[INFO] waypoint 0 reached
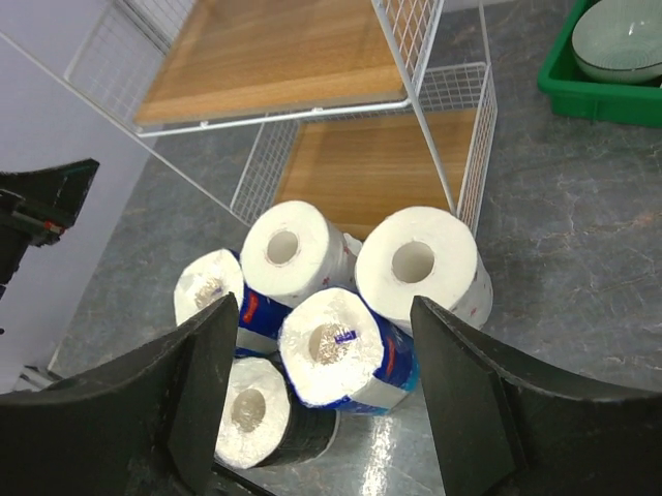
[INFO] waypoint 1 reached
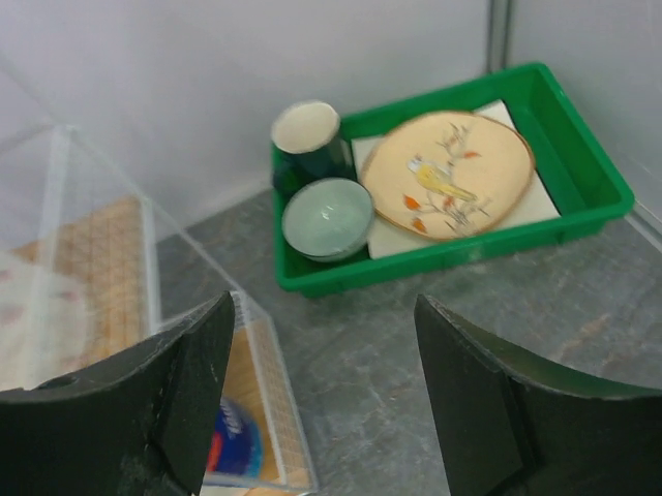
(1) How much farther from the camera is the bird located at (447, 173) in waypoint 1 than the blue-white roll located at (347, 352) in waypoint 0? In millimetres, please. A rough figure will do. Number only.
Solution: 156
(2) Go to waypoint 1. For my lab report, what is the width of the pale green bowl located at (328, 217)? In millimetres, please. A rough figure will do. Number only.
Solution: 113
